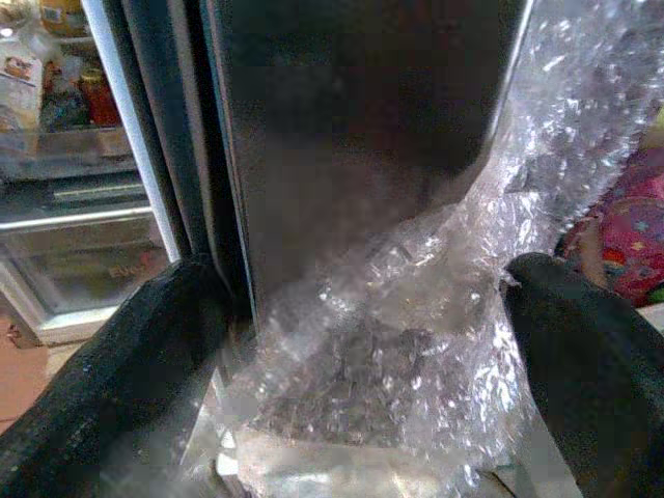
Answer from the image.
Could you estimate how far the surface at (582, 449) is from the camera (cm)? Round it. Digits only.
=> 7
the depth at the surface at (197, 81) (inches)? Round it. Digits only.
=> 3
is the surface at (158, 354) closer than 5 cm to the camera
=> No.
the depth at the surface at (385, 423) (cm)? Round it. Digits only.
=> 11
